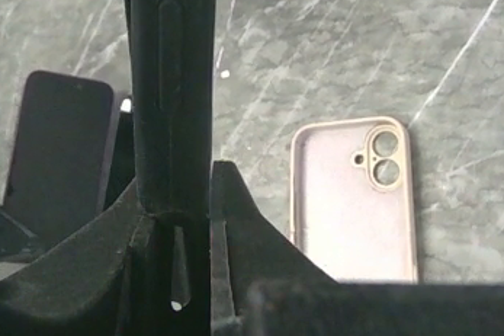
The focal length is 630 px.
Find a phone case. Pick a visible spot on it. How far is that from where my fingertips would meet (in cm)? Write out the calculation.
Where the fingertips would meet: at (191, 171), depth ≈ 14.9 cm
Phone case: at (352, 211), depth ≈ 39.2 cm
Ahead = object depth - fingertip depth = 39.2 - 14.9 = 24.3 cm
Right of the fingertips ≈ 9.0 cm
Down from the fingertips ≈ 5.6 cm
Total distance = √(ahead² + right² + down²) = √(24.3² + 9.0² + 5.6²) = 26.5 cm
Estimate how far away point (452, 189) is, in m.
0.366
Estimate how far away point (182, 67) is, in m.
0.090
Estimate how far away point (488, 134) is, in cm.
36.3
